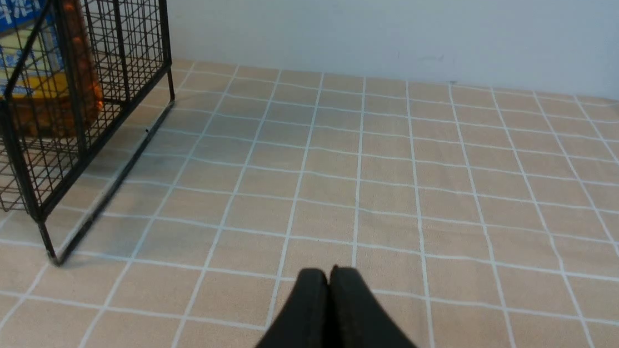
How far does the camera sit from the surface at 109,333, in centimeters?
Approximately 28.6 cm.

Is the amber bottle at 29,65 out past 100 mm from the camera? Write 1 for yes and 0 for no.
1

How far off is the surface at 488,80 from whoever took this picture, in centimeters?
Approximately 57.2 cm.

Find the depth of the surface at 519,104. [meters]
Approximately 0.546 m.

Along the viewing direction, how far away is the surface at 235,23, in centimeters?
Approximately 55.4 cm.

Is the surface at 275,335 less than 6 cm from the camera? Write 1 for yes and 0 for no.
0

